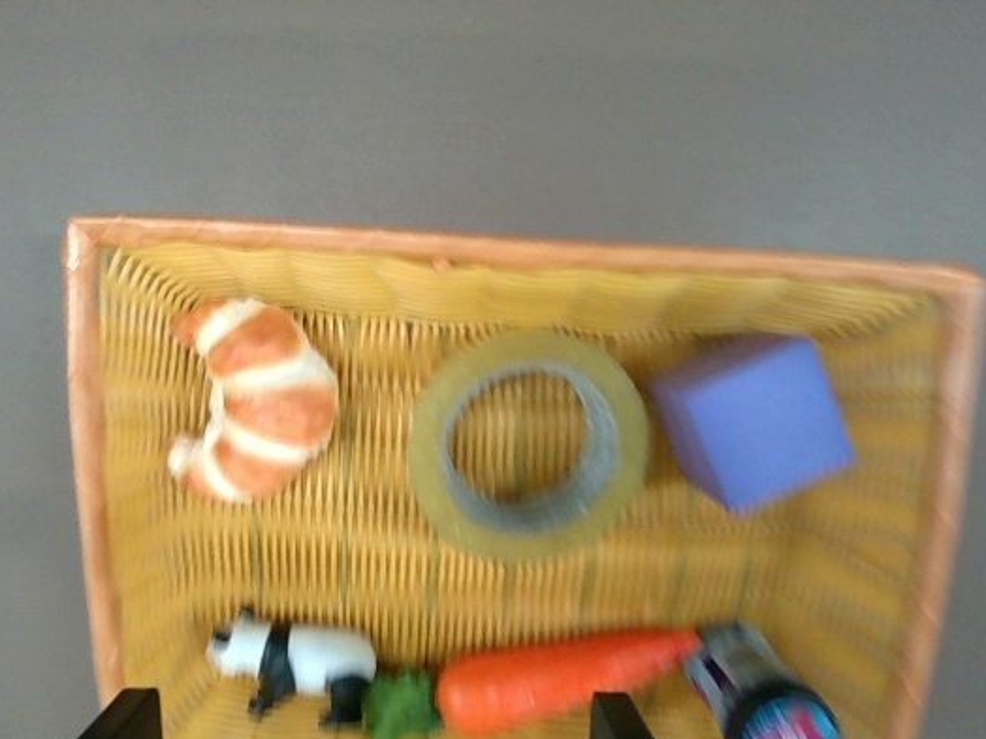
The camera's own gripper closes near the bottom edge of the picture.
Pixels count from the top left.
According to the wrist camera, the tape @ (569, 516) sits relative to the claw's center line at eighteen millimetres up.
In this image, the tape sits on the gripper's right.
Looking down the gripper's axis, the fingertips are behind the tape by one hundred ninety-one millimetres.
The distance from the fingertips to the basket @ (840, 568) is three hundred nine millimetres.
